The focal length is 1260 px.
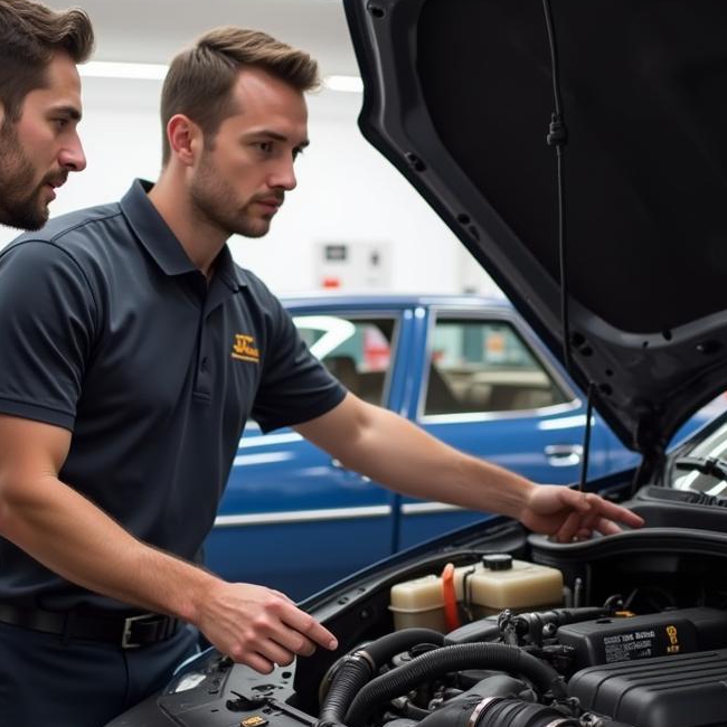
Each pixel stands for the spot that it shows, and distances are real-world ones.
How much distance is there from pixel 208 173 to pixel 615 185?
79cm

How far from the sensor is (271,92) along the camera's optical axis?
2498mm

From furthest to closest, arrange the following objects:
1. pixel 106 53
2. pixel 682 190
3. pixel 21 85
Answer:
pixel 106 53 > pixel 682 190 > pixel 21 85

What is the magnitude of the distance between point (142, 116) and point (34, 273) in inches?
388

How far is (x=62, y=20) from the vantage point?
1889mm

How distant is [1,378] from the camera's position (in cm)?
212

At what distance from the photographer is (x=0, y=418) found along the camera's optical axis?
6.89 feet

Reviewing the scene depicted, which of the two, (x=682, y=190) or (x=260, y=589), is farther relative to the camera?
(x=682, y=190)

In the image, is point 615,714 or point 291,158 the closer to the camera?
point 615,714

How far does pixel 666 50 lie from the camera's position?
2159 millimetres

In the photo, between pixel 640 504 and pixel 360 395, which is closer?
pixel 640 504

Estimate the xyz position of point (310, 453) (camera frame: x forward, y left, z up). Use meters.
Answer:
(4.51, 0.19, -0.32)

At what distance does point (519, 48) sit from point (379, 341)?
2770mm

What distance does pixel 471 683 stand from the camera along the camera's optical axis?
2.10 metres

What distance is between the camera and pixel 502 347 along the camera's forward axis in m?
5.91

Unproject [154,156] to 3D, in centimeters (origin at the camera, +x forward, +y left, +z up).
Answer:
(1166, 192, 191)

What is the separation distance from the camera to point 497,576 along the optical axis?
2.50 metres

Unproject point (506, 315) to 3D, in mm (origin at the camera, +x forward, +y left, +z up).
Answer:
(5215, -582, 193)

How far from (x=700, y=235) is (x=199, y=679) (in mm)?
1269

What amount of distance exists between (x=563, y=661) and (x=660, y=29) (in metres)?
1.07

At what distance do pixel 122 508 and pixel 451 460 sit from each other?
820 mm

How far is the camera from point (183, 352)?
2.37 m

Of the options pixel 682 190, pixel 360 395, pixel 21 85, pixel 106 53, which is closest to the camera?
pixel 21 85
